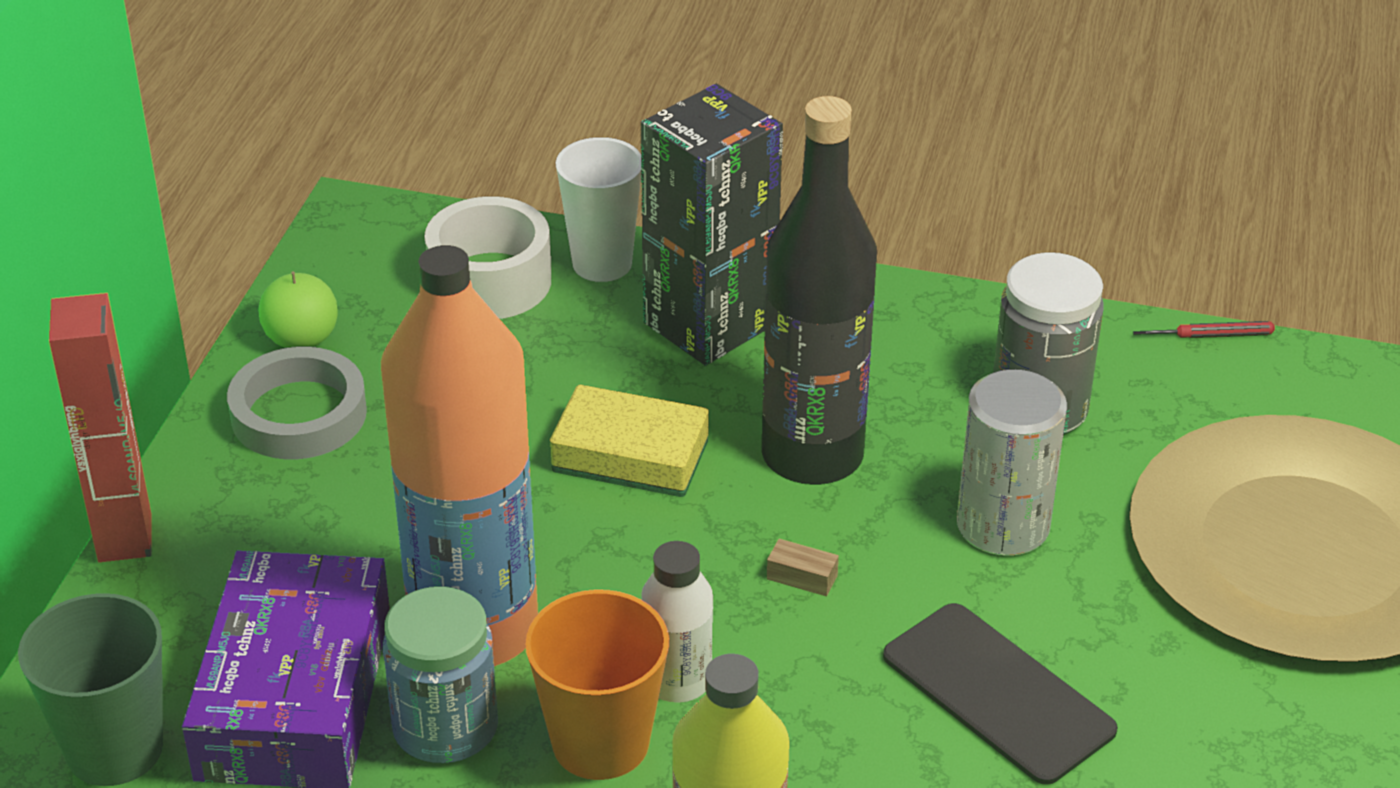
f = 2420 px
[INFO] the cup @ column 600, row 205 actual length (m): 0.1
[INFO] length estimate for the sponge @ column 629, row 440 (m): 0.1
[INFO] deeper of the bottle @ column 462, row 450 and the sponge @ column 629, row 440: sponge
